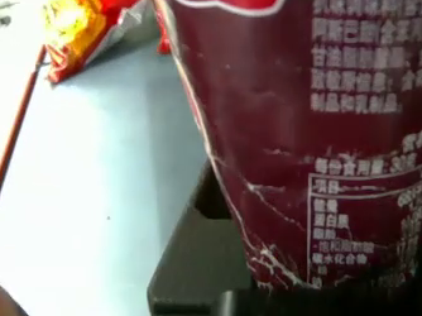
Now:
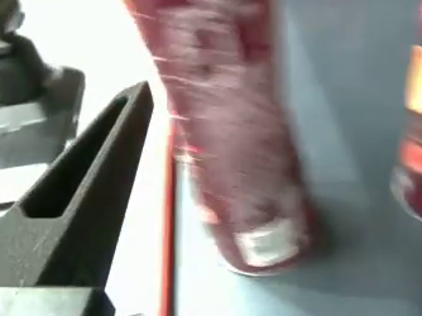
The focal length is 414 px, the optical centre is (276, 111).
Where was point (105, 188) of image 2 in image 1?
on the gripper
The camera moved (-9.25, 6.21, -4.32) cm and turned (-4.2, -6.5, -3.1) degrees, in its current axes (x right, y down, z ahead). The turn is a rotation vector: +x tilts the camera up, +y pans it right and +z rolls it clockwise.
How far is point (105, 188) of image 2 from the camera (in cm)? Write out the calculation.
Match in image 1: it moves with the camera, so can't triangulate
Estimated depth ≈ 9.4 cm
